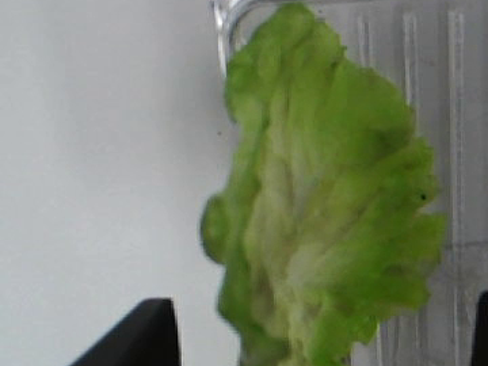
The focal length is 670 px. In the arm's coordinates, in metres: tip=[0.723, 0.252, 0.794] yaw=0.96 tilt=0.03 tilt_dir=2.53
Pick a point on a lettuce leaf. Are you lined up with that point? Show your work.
Lettuce leaf: pixel (320, 236)
Going straight down, the gripper lands at: (322, 342)
Gap right in the picture: about 0.000 m
Gap up in the picture: about 0.004 m
Picture right, in the arm's axes = (cos(yaw), sin(yaw)) = (cos(0.96), sin(0.96)) = (0.574, 0.819)
Picture up, in the arm's axes = (-sin(yaw), cos(yaw)) = (-0.819, 0.574)
Move = gap right * picture right + gap up * picture up = 0.000 * (0.574, 0.819) + 0.004 * (-0.819, 0.574) = (-0.003, 0.002) m
Target = tip + move = (0.723, 0.252) + (-0.003, 0.002) = (0.720, 0.254) m
Length of the move = sqrt((-0.003)^2 + 0.002^2) = 0.004 m
Lined up (within 0.02 m)? 0.004 < 0.02, so yes
